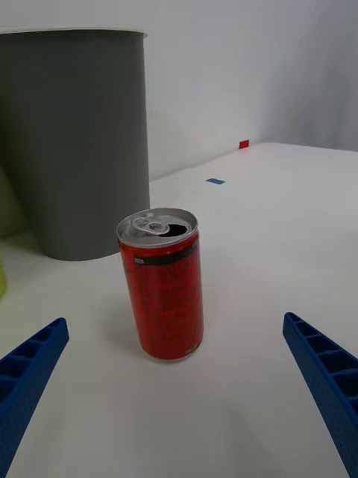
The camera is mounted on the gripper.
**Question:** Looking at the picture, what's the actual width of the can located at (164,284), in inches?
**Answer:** Around 1.9 in, I'd say.

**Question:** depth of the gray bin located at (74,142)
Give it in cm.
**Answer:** Looks like 28.2 cm.

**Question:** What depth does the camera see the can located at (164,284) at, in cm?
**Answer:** It's roughly 18.0 cm from the lens.

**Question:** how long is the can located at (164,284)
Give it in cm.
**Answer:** Estimated 11.2 cm.

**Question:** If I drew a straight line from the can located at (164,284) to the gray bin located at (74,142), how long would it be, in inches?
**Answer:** It's about 7.2 in.

